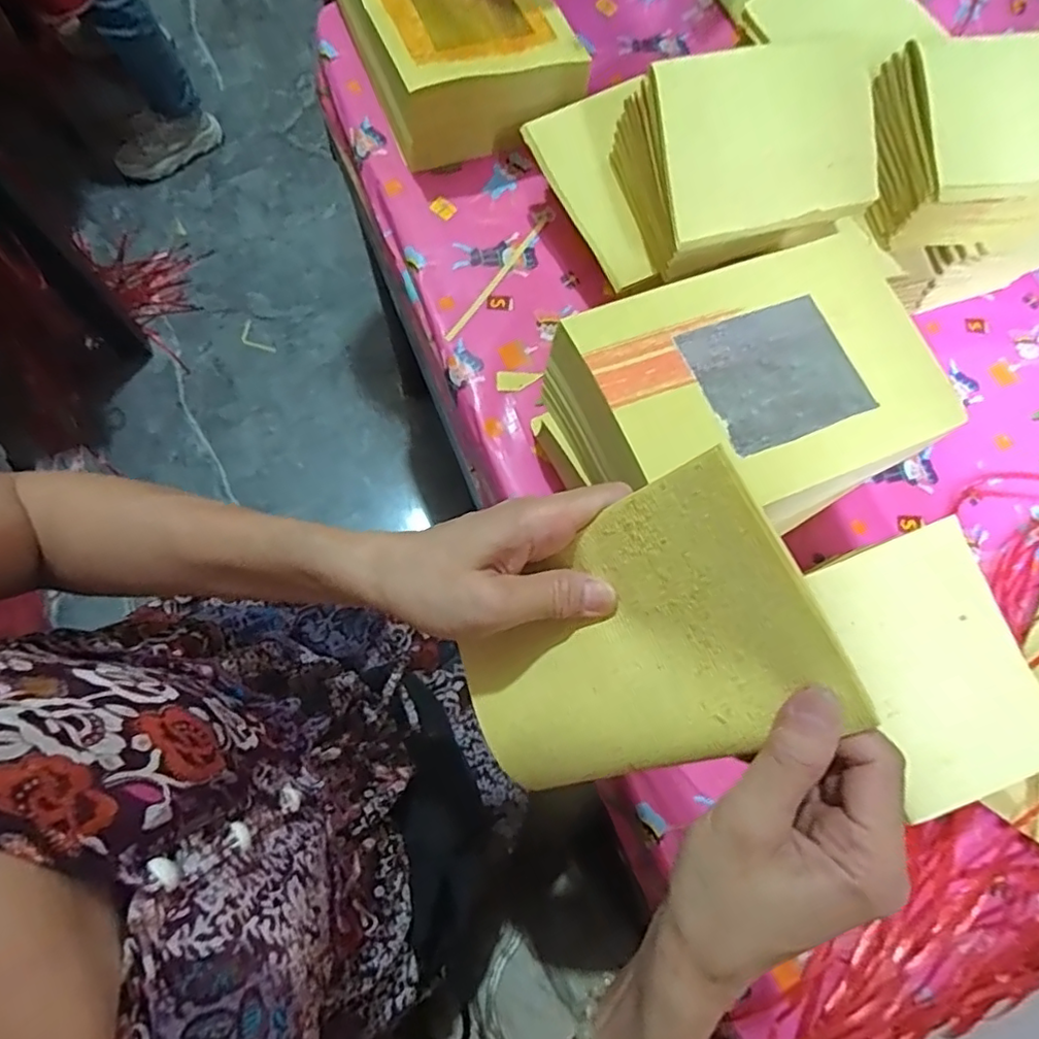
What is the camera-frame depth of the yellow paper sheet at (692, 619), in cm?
27.4
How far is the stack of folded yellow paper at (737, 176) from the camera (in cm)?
46.6
